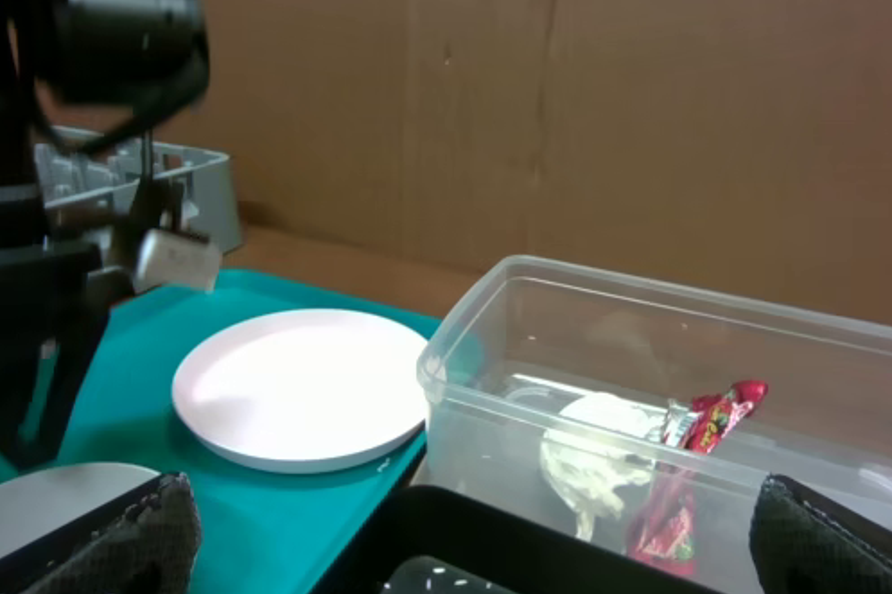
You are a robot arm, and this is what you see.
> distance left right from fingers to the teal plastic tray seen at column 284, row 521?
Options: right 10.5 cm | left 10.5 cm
left 10.5 cm
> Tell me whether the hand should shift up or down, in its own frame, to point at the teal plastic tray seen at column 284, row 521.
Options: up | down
down
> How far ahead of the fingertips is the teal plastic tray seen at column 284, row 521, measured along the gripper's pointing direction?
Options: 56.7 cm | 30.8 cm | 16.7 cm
16.7 cm
